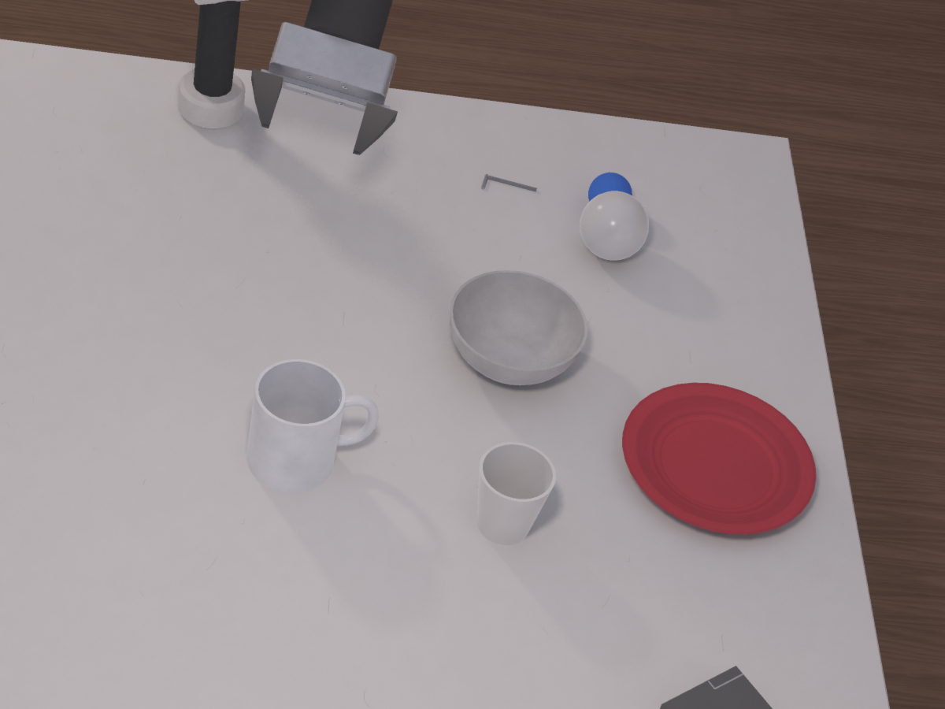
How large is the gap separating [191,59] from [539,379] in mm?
1526

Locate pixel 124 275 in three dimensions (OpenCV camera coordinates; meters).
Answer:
(-0.343, -0.078, 2.005)

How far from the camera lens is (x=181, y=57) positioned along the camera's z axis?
3290mm

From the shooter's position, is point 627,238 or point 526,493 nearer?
point 526,493

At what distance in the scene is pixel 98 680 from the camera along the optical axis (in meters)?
1.678

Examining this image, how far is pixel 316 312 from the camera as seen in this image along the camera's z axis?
2013 millimetres

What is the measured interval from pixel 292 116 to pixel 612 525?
624 millimetres

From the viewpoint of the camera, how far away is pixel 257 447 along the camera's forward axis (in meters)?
1.827

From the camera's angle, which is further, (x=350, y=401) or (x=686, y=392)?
(x=686, y=392)

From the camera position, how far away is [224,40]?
210.8cm

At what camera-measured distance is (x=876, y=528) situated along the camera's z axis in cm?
283.3

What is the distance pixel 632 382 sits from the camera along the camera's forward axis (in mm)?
2019

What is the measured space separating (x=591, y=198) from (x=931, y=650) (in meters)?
0.910

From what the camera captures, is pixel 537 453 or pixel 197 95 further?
pixel 197 95

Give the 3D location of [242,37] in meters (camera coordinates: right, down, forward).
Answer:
(-0.379, -0.524, 3.353)

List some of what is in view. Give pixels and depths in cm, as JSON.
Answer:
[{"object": "plate", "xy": [719, 458], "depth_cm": 196.1}, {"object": "bowl", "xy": [516, 327], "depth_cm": 203.7}]

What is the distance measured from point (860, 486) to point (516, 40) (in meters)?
1.047

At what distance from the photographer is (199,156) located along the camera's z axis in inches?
84.40
